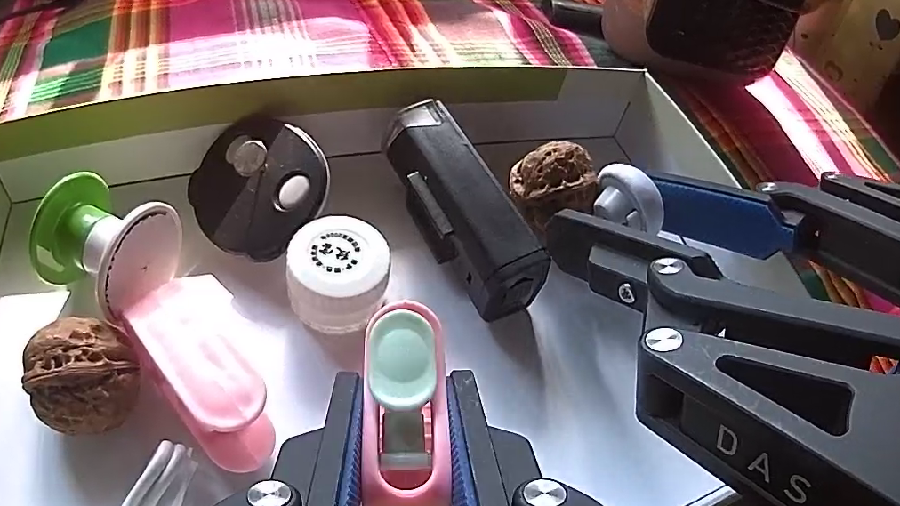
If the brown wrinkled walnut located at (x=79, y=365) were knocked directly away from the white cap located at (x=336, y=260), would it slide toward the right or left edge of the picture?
left
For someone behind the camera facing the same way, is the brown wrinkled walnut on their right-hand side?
no
